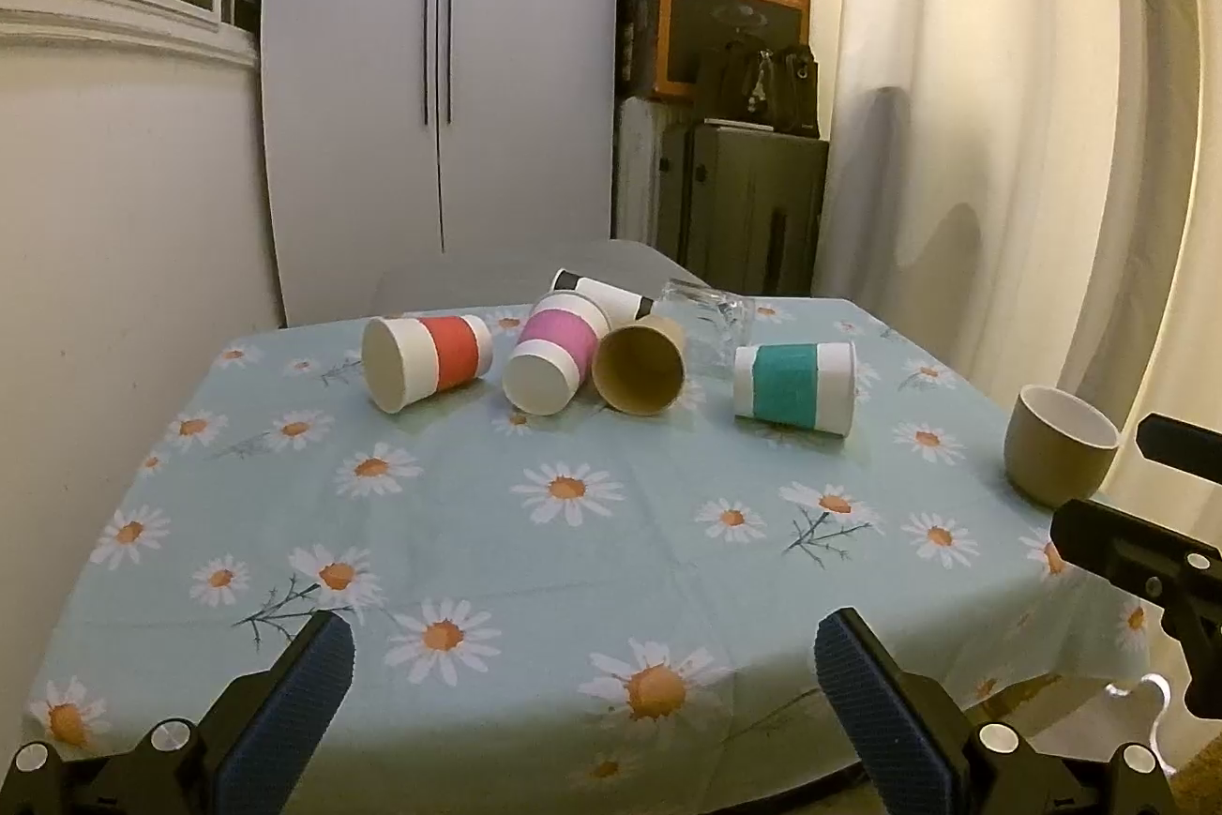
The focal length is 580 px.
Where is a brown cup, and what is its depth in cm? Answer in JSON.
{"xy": [1062, 447], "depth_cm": 31.4}
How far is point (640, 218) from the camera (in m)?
1.504
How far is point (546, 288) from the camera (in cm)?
82.0
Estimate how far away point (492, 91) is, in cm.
135.0
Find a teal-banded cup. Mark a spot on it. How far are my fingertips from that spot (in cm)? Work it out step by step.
Where the fingertips would meet: at (587, 607), depth ≈ 13.1 cm
Teal-banded cup: at (780, 384), depth ≈ 40.3 cm
Forward = object depth - fingertip depth = 40.3 - 13.1 = 27.2 cm
Right of the fingertips ≈ 13.9 cm
Down from the fingertips ≈ -8.7 cm
Total distance = sqrt(forward^2 + right^2 + down^2) = sqrt(27.2^2 + 13.9^2 + (-8.7)^2) = 31.8 cm
